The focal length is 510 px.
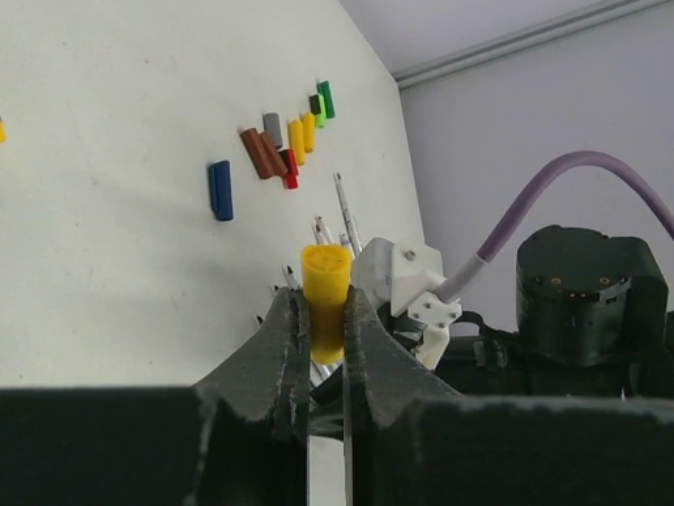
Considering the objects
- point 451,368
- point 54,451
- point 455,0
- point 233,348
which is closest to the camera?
point 54,451

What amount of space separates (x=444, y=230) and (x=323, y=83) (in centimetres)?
43.0

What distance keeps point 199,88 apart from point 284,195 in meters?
0.118

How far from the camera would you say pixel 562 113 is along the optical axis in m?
0.856

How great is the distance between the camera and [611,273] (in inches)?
9.82

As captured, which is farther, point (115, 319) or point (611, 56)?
point (611, 56)

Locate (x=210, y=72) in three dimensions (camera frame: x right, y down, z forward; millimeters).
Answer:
(-93, -133, 372)

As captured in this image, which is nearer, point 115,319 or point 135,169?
point 115,319

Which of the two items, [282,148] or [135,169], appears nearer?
[135,169]

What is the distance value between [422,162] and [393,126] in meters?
0.122

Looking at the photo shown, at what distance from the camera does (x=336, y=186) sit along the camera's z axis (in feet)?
1.813

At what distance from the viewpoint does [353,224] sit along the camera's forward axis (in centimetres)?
55.2

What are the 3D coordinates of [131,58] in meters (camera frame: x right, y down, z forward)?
(-0.121, -0.115, 0.295)

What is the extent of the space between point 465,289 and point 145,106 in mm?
211

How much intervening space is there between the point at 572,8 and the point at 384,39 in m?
0.317

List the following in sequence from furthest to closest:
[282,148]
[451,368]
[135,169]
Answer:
[282,148] > [451,368] > [135,169]

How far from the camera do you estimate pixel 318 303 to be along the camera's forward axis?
0.427 feet

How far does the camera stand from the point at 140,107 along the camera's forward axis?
29.4 cm

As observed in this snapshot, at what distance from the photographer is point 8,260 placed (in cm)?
20.5

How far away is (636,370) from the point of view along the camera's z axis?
28.1cm

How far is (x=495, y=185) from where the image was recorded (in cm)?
88.4

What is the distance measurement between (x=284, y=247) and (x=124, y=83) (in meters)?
0.179

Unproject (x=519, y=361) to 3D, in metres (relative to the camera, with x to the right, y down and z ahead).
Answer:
(0.107, 0.063, 0.303)
